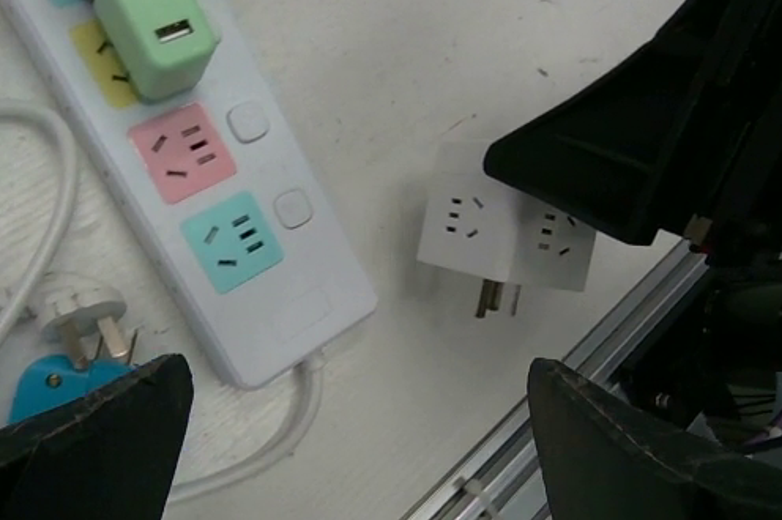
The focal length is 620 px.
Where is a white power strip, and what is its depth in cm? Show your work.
Pixel: (218, 193)
Edges: (94, 160), (255, 65)
Span in the image = √((255 − 94)² + (160 − 65)²) = 187 px
True span ≈ 7.9 cm
Distance from the camera = focal length × true span ÷ span in the image = 620 × 7.9 ÷ 187 = 26.2 cm
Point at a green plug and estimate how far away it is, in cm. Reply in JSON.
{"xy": [155, 21], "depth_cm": 20.6}
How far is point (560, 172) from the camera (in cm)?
23.1
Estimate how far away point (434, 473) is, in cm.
34.3
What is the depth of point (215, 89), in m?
0.260
